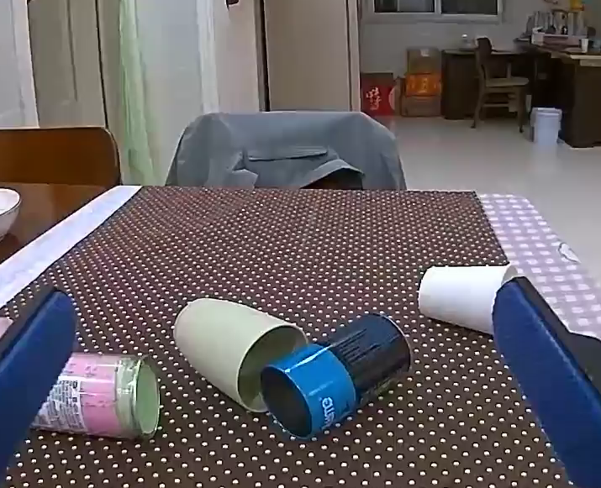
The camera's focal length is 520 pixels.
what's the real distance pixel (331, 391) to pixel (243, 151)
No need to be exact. 0.85 meters
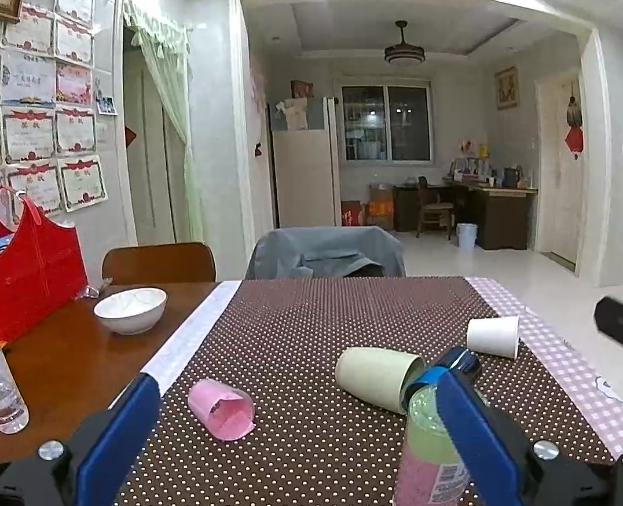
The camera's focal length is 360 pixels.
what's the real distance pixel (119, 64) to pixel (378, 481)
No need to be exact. 1.94 meters
